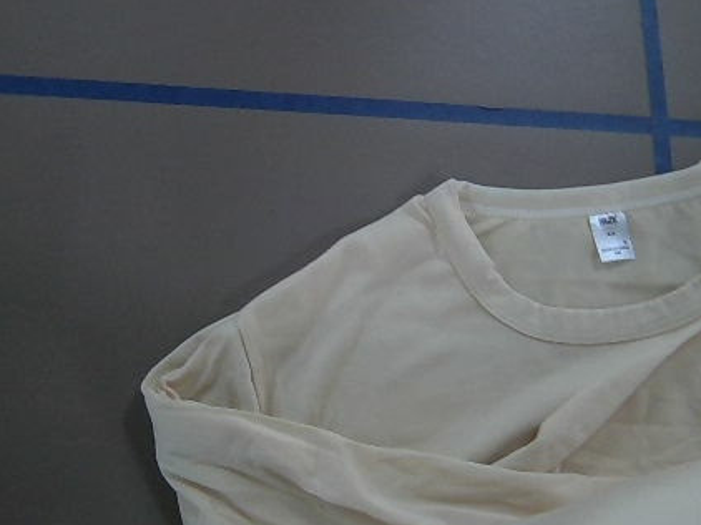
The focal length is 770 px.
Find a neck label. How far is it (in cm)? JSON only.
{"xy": [610, 230], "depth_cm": 40.4}
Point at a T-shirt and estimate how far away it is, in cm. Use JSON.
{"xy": [477, 437], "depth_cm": 37.6}
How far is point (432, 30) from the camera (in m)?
0.420
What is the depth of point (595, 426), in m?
0.377
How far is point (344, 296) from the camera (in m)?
0.382
